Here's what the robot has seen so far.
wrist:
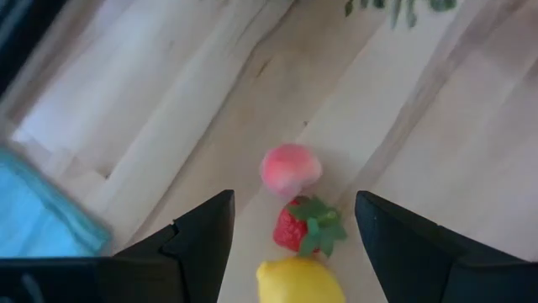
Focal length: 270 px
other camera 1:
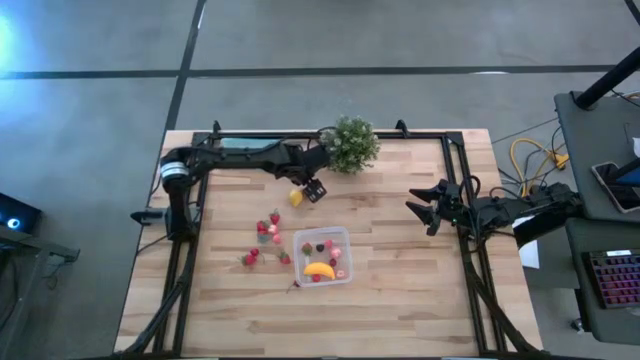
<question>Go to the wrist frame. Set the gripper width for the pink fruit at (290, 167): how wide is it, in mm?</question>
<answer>33mm</answer>
